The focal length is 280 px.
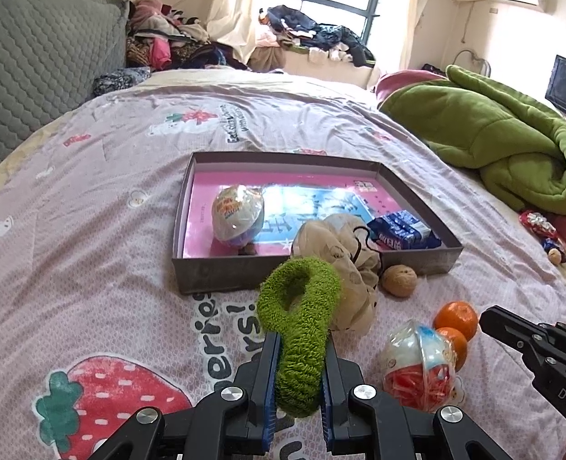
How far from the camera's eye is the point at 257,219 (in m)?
0.238

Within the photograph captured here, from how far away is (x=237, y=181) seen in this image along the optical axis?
372 mm

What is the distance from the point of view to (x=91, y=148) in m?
0.413

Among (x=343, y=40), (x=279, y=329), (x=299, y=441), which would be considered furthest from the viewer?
(x=343, y=40)

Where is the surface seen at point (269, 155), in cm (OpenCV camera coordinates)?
(-2.1, -11.0, 40.1)

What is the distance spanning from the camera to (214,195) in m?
0.336

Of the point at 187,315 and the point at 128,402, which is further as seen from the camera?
the point at 187,315

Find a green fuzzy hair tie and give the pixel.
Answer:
(300, 318)

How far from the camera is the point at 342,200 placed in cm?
36.9

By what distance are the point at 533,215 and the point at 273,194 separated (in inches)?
23.99

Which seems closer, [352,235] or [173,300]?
[352,235]

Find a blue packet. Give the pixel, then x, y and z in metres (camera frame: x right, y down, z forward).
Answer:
[403, 230], at (0.129, -0.002, 0.283)

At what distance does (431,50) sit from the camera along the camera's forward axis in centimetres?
240.5

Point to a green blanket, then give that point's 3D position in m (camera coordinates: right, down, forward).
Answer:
(509, 137), at (0.572, -0.268, 0.521)

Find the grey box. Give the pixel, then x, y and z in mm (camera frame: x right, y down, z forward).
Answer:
(197,273), at (-67, 33, 209)

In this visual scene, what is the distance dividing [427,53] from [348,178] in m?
3.201

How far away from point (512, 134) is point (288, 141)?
0.580m

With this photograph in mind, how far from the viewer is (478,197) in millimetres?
498

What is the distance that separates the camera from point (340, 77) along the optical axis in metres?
2.637

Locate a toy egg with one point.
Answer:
(238, 219)

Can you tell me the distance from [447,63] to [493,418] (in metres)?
3.642

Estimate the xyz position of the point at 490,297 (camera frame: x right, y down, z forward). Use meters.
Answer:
(0.240, 0.070, 0.252)
